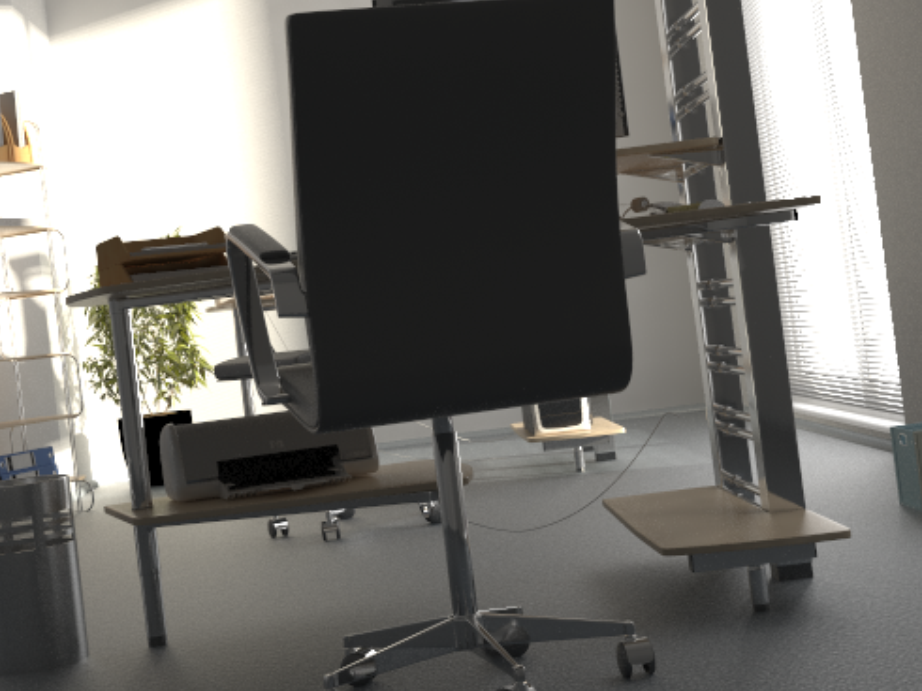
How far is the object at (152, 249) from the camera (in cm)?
360.0
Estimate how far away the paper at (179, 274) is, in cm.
359.7
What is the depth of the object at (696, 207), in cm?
319.9
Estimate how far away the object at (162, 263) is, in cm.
359.8
